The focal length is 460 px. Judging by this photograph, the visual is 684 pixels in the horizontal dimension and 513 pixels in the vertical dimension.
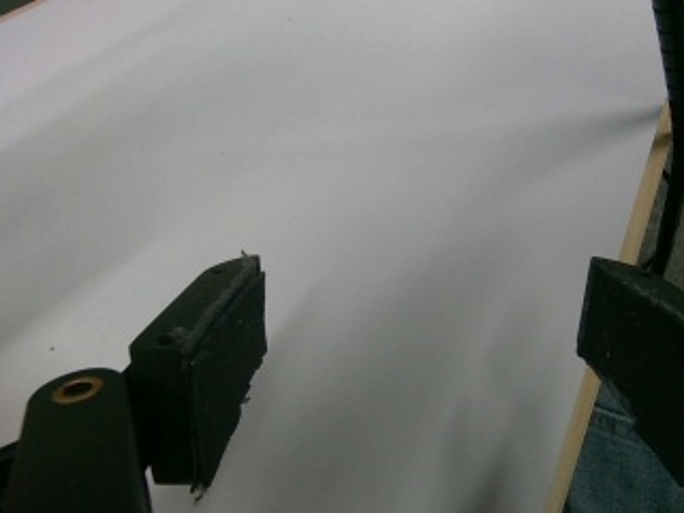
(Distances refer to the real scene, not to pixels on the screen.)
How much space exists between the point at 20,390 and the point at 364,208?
0.142m

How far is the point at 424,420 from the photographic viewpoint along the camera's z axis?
0.452 feet

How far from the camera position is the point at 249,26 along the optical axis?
0.342m

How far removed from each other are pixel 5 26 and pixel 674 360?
0.512m

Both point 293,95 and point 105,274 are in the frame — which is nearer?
point 105,274

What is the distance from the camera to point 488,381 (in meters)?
0.142

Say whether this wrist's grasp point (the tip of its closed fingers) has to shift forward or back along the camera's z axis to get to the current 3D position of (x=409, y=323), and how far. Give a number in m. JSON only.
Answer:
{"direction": "forward", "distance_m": 0.049}

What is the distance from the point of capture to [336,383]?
5.92 inches

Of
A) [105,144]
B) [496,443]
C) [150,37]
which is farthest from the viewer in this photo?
[150,37]

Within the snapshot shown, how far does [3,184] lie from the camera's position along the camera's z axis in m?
0.256

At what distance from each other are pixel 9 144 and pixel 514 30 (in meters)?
0.311

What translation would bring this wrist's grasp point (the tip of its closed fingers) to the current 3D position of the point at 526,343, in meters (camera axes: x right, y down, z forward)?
(0.041, 0.022, 0.037)

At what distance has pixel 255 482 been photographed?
135 mm

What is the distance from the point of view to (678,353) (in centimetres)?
6.9

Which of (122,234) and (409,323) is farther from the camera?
(122,234)

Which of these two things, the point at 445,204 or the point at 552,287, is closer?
the point at 552,287

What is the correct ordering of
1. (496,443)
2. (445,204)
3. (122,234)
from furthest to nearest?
(122,234) → (445,204) → (496,443)

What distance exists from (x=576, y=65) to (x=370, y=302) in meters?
0.192

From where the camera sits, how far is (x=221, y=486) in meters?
0.135

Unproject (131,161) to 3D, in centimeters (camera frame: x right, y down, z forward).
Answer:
(-11.0, -5.0, 25.3)

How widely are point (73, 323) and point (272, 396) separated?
0.293 ft

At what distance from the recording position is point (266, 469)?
0.447 ft

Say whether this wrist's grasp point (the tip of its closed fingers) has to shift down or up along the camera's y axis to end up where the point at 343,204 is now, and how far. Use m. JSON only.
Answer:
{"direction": "up", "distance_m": 0.030}

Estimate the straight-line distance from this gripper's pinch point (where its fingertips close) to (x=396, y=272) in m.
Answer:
0.065

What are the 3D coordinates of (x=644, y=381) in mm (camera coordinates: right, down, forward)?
(54, 22, 77)

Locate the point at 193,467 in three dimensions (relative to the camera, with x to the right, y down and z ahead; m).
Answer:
(-0.022, 0.032, 0.071)

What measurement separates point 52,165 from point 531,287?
25.2cm
